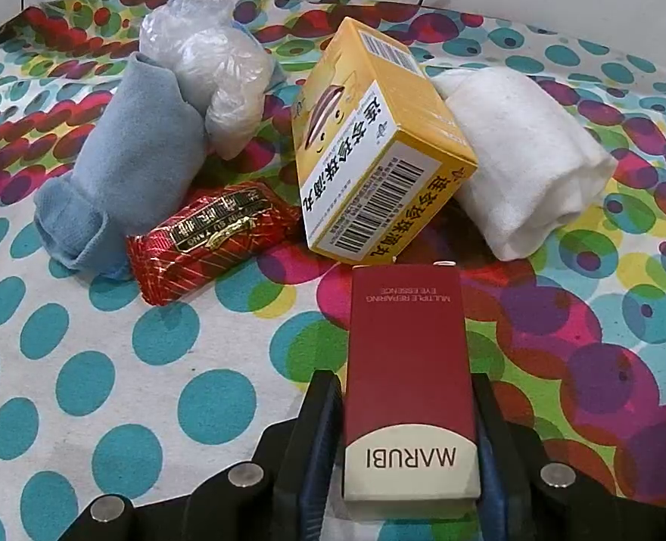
The spot at pixel [355, 235] nearer to the lens than the spot at pixel [490, 466]? (yes/no) no
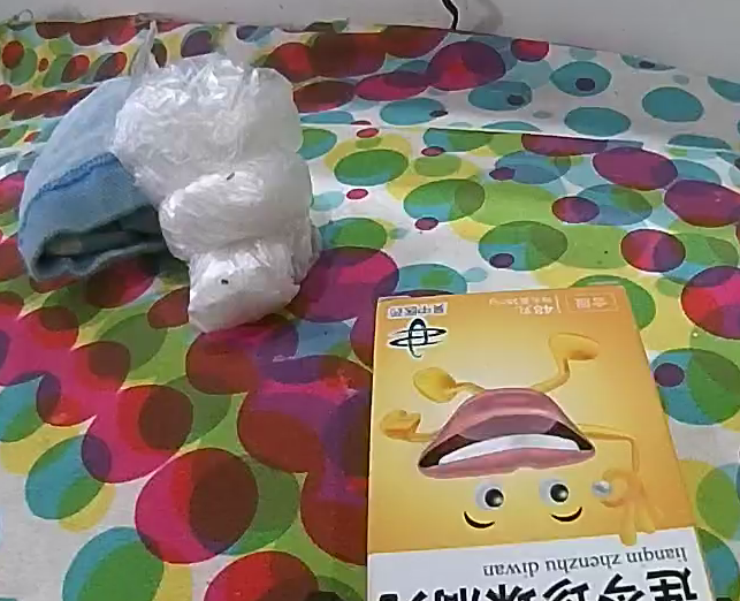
The spot at pixel [542, 463] nearer to the lens than the spot at pixel [39, 351]? (yes/no) yes
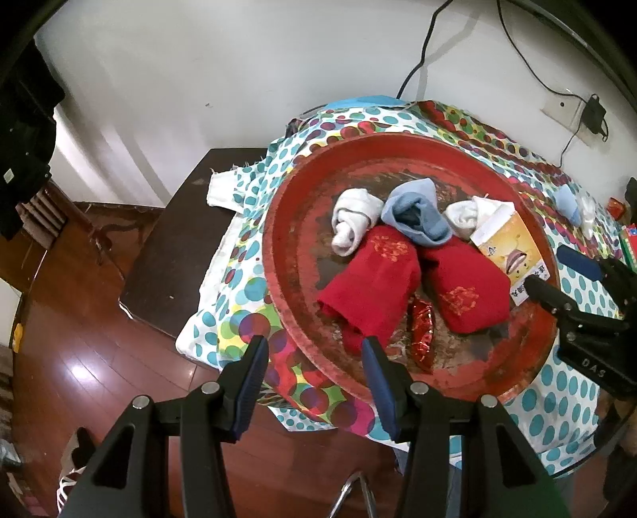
The spot at pixel [467, 411] nearer to the lens than the spot at pixel [404, 93]? (yes/no) yes
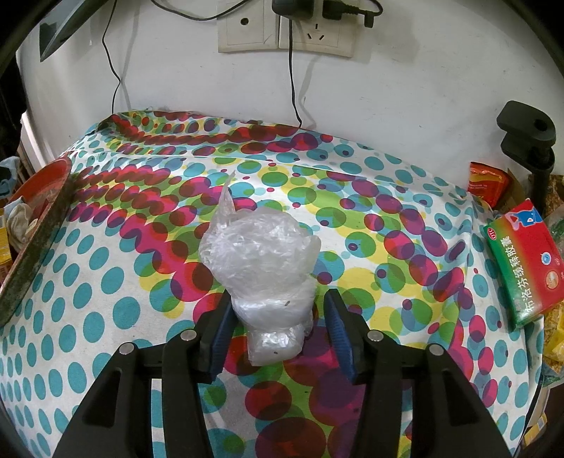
The spot at pixel [352, 295] nearer to the lens than the spot at pixel [331, 114]? (yes/no) yes
